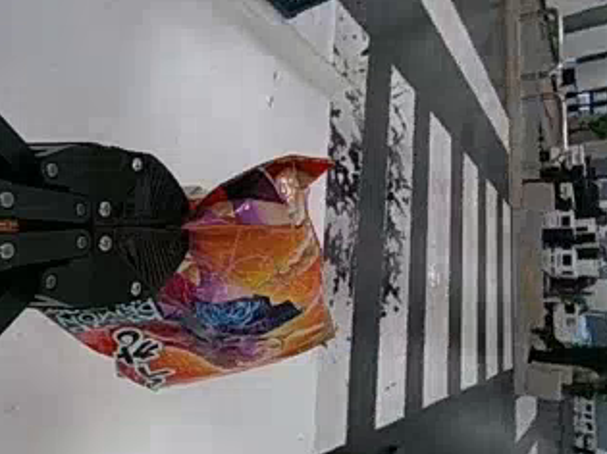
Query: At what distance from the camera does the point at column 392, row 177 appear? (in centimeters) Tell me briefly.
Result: The depth is 265 centimeters.
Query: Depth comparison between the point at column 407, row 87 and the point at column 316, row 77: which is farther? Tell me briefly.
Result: The point at column 407, row 87 is the more distant one.
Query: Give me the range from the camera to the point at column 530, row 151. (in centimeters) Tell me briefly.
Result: Roughly 654 centimeters from the viewpoint.
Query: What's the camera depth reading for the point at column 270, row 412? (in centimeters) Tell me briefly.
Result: About 52 centimeters.
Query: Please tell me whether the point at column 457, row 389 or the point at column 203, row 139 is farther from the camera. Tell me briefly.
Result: My answer is the point at column 457, row 389.
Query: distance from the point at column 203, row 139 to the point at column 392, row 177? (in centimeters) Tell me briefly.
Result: The distance is about 230 centimeters.
